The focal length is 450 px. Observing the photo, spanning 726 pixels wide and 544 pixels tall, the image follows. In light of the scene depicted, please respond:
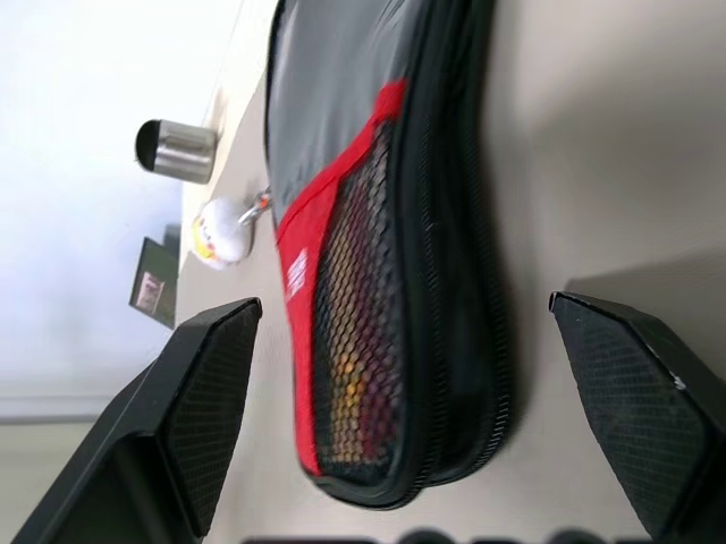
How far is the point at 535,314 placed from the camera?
0.358 feet

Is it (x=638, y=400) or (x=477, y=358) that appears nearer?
(x=638, y=400)

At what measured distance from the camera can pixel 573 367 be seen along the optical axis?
92mm

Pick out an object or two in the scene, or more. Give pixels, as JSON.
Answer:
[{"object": "mesh", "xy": [360, 341]}]

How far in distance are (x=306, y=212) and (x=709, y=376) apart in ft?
0.429

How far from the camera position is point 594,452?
0.090 meters

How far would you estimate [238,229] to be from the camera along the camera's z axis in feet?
1.131

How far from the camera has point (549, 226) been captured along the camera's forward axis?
0.109 meters

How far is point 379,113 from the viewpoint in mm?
123

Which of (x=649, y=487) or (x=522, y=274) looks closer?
(x=649, y=487)

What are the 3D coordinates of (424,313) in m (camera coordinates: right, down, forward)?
(0.015, 0.009, 0.101)

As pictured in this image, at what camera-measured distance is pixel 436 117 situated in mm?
118

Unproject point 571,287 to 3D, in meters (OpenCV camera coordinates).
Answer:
(0.049, 0.004, 0.102)

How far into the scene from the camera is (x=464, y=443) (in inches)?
4.00

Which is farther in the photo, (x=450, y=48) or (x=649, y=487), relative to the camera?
(x=450, y=48)

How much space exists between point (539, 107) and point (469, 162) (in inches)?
0.89

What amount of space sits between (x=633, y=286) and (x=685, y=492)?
0.141 ft
